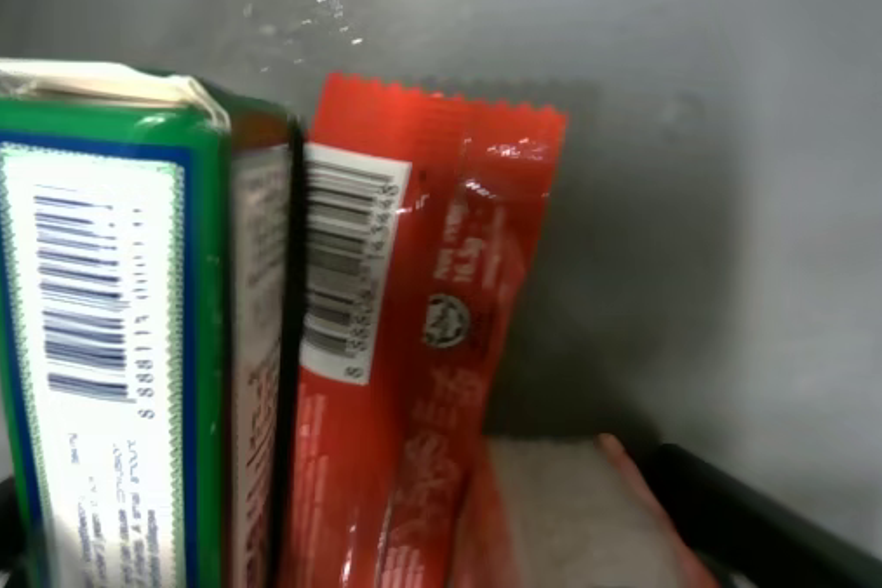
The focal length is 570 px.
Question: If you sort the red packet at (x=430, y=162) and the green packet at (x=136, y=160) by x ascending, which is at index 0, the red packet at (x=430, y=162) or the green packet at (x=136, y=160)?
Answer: The green packet.

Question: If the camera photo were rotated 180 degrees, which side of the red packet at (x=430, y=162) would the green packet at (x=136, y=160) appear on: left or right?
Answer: Right.

